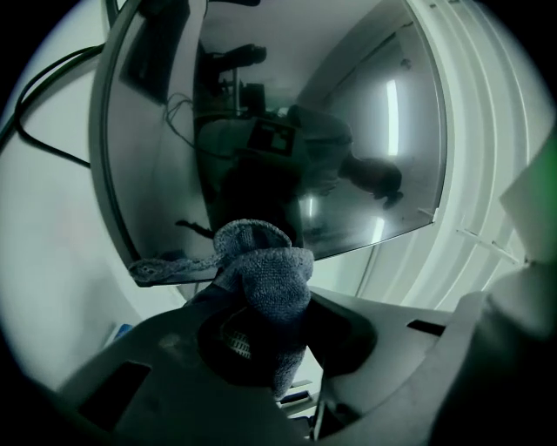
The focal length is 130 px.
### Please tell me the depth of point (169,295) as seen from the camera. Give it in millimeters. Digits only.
195

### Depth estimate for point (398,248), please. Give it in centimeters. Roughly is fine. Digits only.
65

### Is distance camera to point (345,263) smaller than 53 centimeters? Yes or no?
No.

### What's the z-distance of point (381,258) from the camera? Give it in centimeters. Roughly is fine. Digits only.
78

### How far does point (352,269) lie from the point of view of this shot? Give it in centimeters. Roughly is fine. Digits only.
81

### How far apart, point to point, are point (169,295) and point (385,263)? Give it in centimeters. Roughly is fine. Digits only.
111

